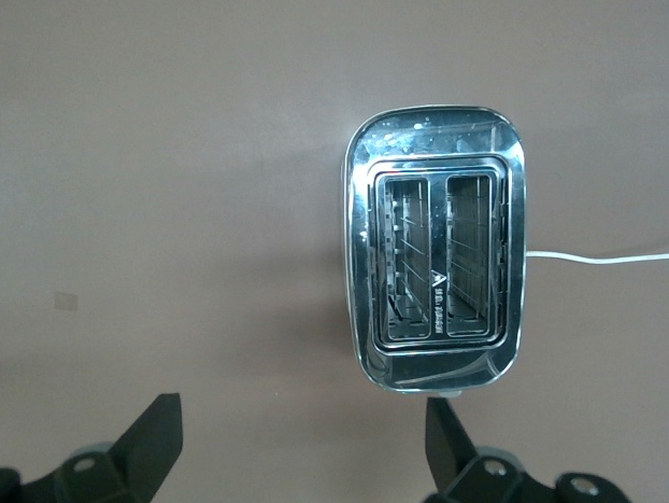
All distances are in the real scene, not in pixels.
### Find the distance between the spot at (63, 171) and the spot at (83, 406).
approximately 31.4 cm

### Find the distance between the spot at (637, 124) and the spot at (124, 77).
approximately 64.1 cm

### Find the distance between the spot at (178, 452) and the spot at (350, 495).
approximately 52.1 cm

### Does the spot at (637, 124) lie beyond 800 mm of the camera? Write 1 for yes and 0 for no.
0

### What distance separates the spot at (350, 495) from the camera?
approximately 59.1 cm

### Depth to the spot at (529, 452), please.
approximately 58.4 cm

